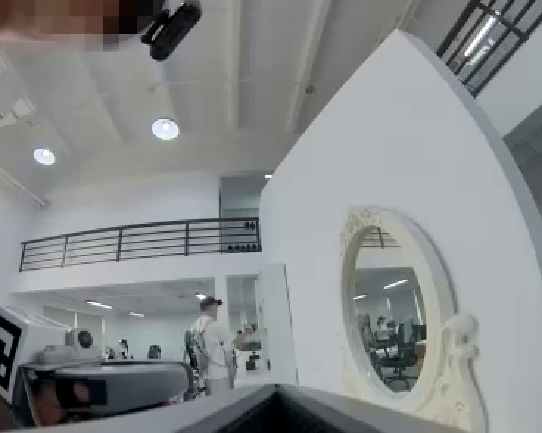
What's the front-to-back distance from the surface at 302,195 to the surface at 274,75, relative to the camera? by 3.302 metres
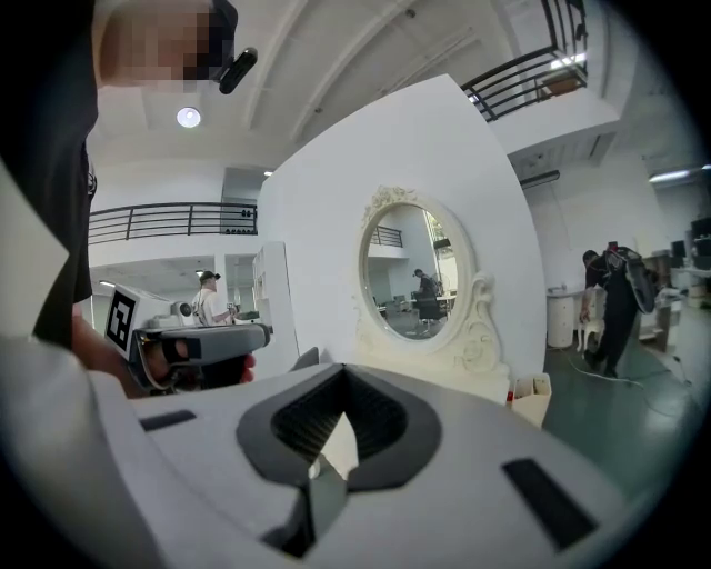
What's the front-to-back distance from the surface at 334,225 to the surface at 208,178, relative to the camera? by 2.281 metres
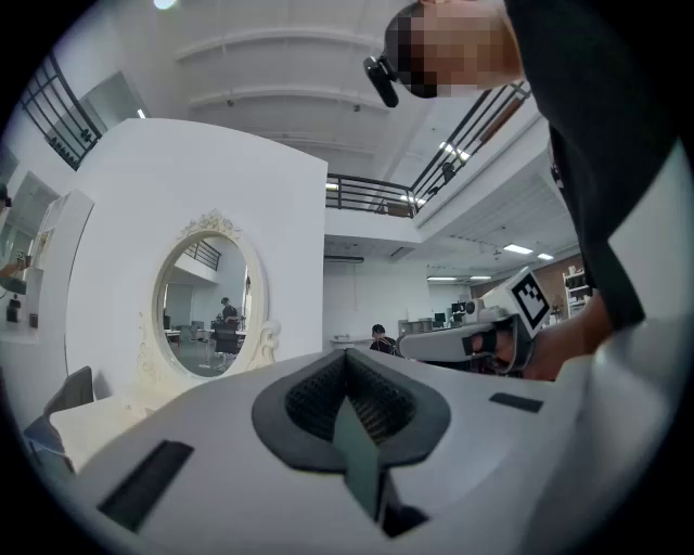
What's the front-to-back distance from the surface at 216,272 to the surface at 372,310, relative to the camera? by 3.308 metres
